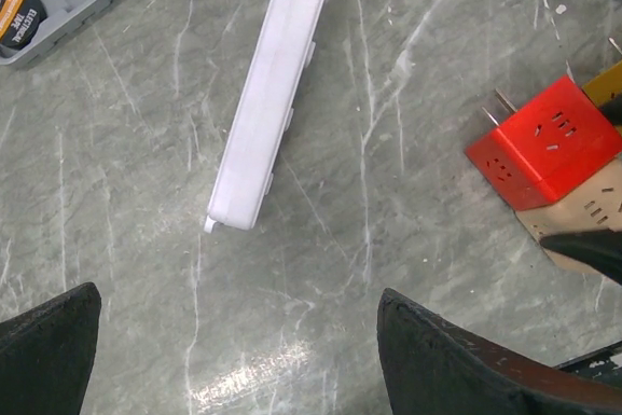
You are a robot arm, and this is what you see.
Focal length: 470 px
Which way should the red cube adapter slide to reach the farther side edge of the photo, right or left?
A) left
B) right
-> A)
A crop window starts centred on the image; to bring it closer to the red cube adapter, should it slide right or left?
A) left
B) right
-> B)
